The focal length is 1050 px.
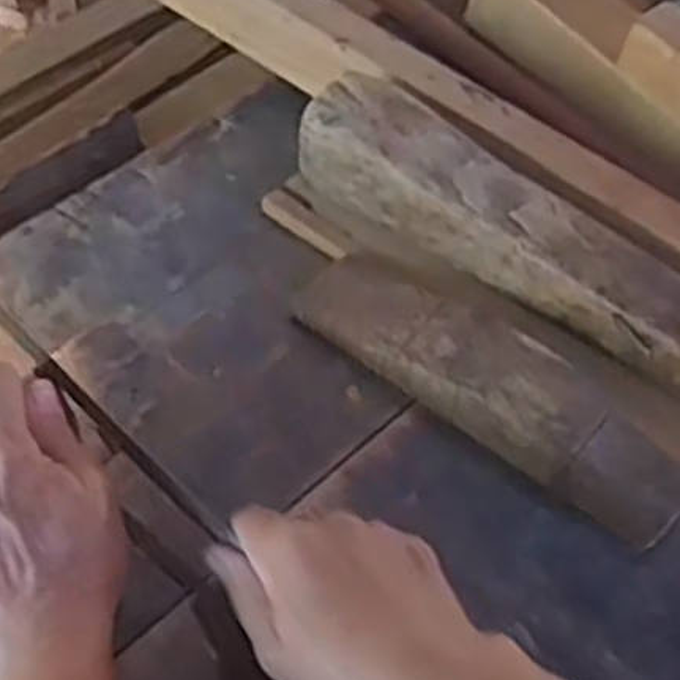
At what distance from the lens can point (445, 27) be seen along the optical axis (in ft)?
2.211

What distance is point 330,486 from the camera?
1.591ft

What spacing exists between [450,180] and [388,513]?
0.167 metres

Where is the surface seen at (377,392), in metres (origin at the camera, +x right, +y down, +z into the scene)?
(0.019, 0.026, 0.519)

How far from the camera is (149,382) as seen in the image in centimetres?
51.1

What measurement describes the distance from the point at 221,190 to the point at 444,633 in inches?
12.04

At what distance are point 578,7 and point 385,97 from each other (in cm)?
16.9

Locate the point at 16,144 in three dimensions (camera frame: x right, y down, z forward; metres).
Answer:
(-0.216, -0.128, 0.731)

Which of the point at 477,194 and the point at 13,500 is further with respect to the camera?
the point at 477,194

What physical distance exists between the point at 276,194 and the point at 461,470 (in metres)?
0.188

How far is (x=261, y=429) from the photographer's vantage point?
1.634ft

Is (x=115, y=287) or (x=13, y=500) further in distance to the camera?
(x=115, y=287)

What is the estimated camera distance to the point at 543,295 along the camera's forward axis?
0.515m

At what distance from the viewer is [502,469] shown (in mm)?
501

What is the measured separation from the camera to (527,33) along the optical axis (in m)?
0.642

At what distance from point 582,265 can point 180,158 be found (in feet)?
0.789

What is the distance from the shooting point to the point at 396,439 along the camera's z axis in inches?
19.83

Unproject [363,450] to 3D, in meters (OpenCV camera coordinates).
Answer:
(0.012, 0.053, 0.499)

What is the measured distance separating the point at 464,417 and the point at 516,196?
0.112 m

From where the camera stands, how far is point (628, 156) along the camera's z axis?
24.63 inches
